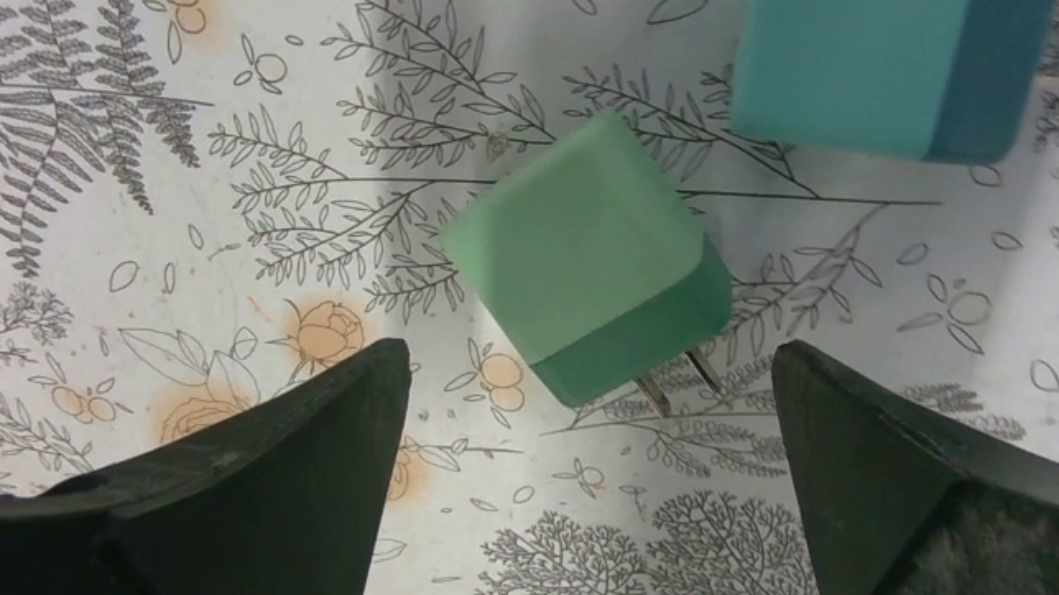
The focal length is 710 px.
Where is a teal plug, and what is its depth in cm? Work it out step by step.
Pixel: (579, 249)
Edges: (522, 170), (663, 360)
Size in the image = √((663 − 522)² + (360 − 170)²) = 237 px
Actual size ≈ 4.5 cm
Distance from the camera = focal length × actual size ÷ size in the image = 710 × 4.5 ÷ 237 = 13.5 cm
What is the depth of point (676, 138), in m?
0.146
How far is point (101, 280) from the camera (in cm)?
18.1
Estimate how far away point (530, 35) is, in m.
0.142
